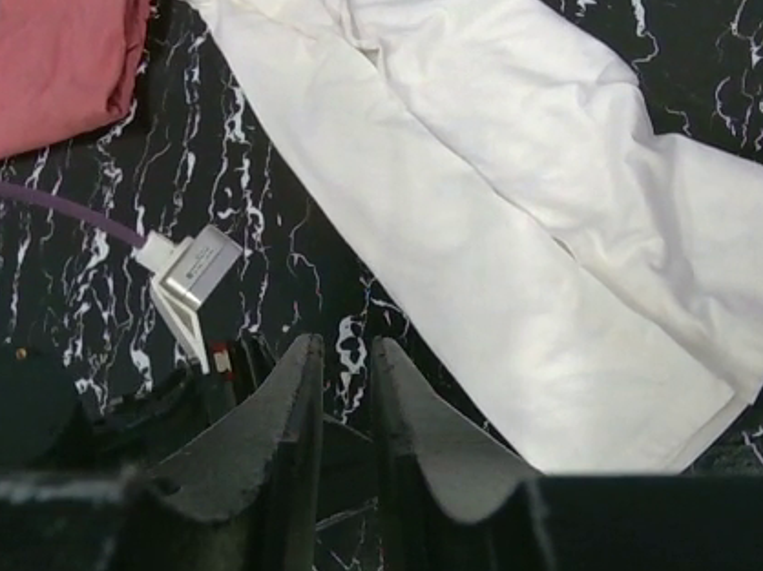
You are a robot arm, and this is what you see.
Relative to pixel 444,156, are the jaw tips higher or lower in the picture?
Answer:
lower
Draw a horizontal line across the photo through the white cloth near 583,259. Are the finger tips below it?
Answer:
yes
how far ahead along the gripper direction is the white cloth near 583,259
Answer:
20.9 cm
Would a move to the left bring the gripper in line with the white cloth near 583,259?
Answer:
no
